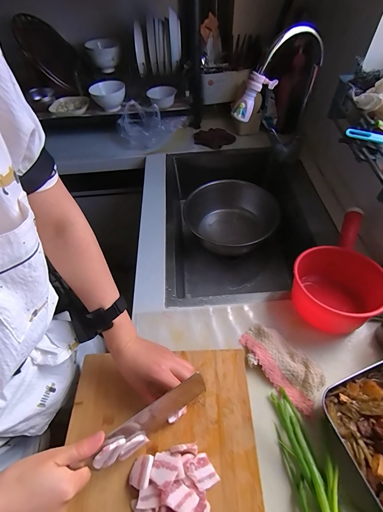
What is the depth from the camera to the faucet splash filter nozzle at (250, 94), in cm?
62.0
